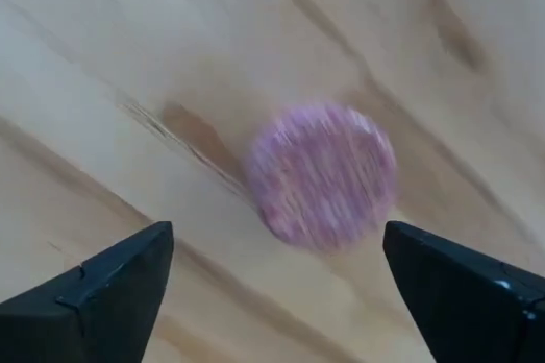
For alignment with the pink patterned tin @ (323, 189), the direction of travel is right.
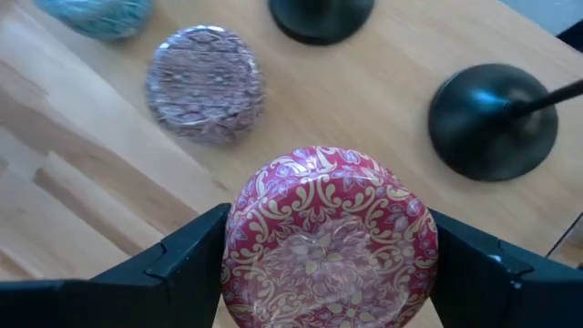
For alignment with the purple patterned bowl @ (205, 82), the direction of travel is left.
